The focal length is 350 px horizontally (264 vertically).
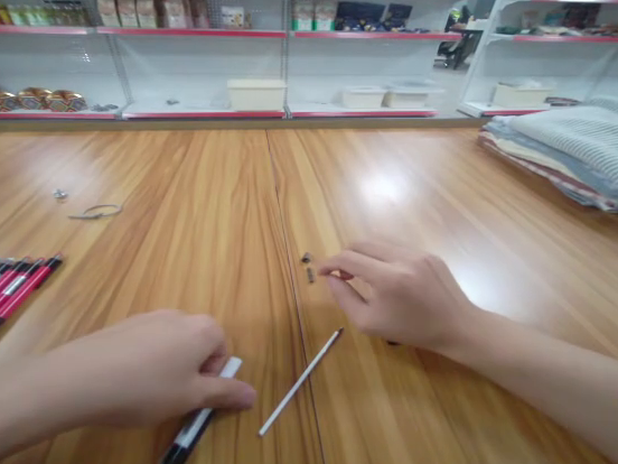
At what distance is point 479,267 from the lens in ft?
1.21

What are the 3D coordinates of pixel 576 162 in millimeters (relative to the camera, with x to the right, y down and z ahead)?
(371, -130, 491)

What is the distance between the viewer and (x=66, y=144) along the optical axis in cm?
59.3

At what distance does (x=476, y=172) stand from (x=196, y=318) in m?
0.53

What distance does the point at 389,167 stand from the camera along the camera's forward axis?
570mm

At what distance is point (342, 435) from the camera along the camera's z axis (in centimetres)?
23.3

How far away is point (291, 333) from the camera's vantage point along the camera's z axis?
0.954 feet

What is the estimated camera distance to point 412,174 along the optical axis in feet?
1.81

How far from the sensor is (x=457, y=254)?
1.264 feet

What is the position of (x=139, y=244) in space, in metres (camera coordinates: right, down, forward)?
(-0.184, 0.017, 0.370)

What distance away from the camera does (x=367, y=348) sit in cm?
28.4

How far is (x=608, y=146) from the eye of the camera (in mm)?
475

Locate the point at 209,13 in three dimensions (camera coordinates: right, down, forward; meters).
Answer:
(-0.629, -1.830, 1.971)

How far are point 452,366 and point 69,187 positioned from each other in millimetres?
520

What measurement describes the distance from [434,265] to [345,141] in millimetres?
483

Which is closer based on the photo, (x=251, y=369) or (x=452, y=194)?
(x=251, y=369)

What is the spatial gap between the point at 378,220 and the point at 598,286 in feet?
0.73

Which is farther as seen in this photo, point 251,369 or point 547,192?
point 547,192

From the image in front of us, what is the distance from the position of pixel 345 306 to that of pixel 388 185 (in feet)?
1.01

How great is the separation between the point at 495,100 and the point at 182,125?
3120 mm
